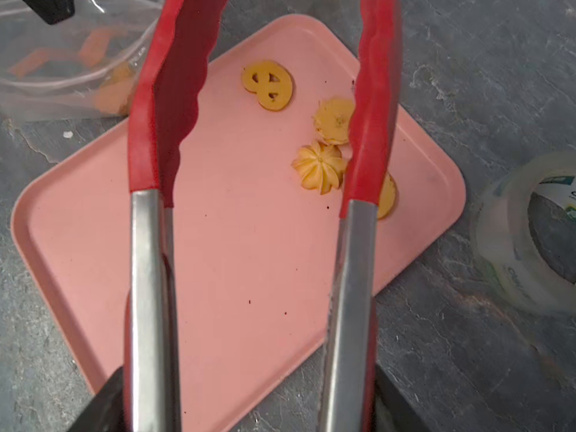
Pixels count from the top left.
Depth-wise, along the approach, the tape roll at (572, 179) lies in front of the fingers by 19.2 cm.
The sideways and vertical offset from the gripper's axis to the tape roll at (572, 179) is 23.2 cm to the right and 4.3 cm down.
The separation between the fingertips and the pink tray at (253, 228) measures 21.0 cm.
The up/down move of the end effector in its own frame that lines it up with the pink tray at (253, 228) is 8.4 cm down.
